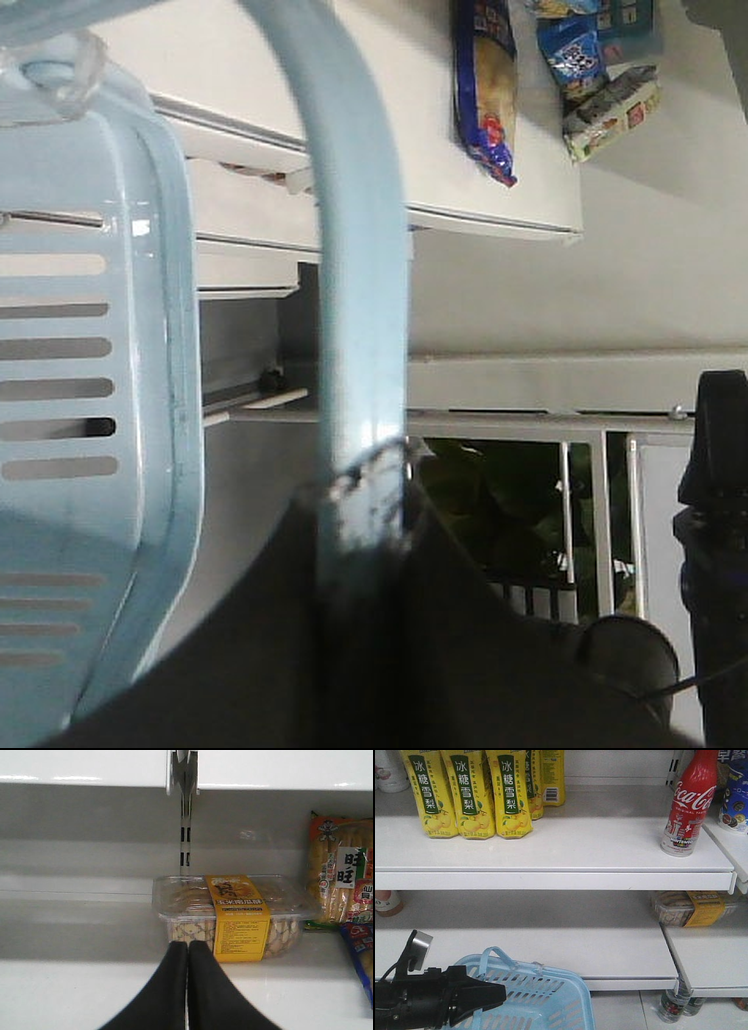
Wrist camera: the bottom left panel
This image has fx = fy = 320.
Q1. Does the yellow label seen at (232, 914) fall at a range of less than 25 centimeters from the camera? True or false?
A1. False.

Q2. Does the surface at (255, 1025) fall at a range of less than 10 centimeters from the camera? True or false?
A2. True.

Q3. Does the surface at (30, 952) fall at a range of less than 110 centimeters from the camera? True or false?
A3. True.

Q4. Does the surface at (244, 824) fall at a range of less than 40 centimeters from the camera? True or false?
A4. False.

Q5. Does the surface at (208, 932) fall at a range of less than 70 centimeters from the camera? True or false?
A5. True.

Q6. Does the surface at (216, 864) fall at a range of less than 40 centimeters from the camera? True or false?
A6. False.

